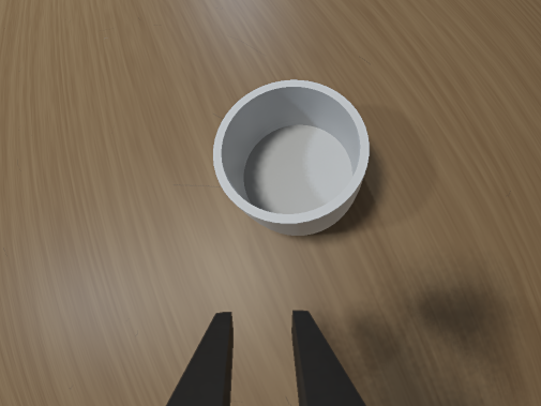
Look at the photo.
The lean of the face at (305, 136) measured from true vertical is 90°.
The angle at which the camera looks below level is 72°.
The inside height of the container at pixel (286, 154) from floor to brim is 34 millimetres.
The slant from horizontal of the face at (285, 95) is 90°.
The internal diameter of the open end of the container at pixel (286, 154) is 56 millimetres.
